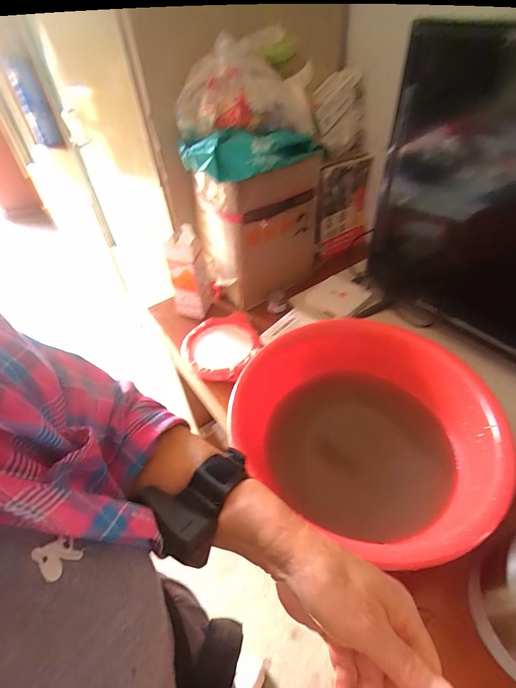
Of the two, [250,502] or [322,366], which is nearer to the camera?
[250,502]

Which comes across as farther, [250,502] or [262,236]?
[262,236]

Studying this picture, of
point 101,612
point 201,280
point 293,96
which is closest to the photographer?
point 101,612

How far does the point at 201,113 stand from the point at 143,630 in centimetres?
68.9

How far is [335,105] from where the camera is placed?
0.727m

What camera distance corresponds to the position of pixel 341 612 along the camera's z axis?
8.80 inches

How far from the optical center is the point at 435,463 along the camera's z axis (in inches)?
19.75

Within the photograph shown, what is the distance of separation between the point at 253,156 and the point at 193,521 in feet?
1.775

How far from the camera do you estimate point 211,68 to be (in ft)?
1.968

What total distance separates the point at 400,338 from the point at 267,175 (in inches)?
13.94

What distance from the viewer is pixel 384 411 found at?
0.568m

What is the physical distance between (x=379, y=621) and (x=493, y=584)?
0.993ft

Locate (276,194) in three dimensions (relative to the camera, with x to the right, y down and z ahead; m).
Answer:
(0.034, -0.271, 0.651)

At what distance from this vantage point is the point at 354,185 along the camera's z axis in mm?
867

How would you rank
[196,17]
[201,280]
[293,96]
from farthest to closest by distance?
[201,280] → [293,96] → [196,17]

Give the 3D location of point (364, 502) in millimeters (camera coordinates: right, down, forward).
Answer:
(151, 224, 506)

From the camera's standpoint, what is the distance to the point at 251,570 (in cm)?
113.1

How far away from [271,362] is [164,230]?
0.915 m

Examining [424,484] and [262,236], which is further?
[262,236]

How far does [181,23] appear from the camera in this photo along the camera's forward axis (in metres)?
0.591

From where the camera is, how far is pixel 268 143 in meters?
0.568

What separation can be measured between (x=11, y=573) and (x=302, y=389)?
472 mm

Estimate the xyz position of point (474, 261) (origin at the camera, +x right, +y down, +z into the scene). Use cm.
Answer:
(50.1, -19.0, 82.8)
